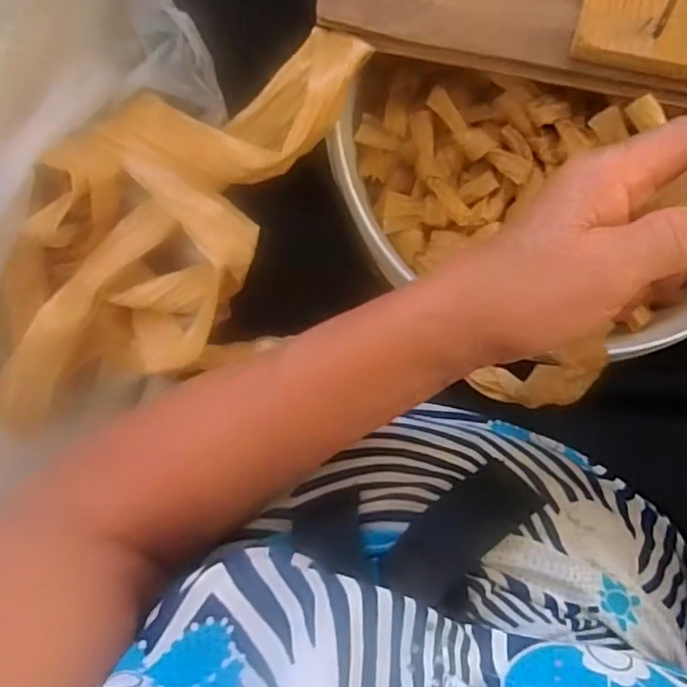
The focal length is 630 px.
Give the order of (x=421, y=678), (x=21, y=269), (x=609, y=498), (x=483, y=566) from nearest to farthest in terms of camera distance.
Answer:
(x=421, y=678) < (x=483, y=566) < (x=609, y=498) < (x=21, y=269)

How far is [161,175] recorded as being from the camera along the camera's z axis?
15.16 inches

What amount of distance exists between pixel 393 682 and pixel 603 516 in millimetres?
149

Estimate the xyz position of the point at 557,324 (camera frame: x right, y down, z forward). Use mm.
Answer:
(78, -7, 214)

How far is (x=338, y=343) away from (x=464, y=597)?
114 millimetres

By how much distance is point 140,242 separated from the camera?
395 millimetres

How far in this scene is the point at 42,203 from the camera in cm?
36.7

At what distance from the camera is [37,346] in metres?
0.387

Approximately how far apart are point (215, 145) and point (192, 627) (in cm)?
24.9

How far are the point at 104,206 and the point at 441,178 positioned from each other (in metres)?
0.208

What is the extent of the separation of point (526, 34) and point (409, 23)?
0.213 ft

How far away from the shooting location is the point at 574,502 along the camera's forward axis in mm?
294

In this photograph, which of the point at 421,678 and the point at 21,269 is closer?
the point at 421,678

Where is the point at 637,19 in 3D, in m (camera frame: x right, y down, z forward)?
(0.154, -0.168, 0.299)

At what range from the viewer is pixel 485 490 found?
0.935 feet

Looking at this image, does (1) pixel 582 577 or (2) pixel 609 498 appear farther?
(2) pixel 609 498

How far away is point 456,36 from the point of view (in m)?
0.332

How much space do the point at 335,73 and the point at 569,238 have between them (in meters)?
0.184

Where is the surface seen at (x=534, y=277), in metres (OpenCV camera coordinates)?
(0.069, -0.024, 0.212)

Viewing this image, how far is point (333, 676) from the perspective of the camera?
183mm

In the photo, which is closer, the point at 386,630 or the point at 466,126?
the point at 386,630

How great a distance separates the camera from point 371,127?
1.344 feet

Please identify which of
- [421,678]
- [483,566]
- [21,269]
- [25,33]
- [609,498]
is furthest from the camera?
[21,269]
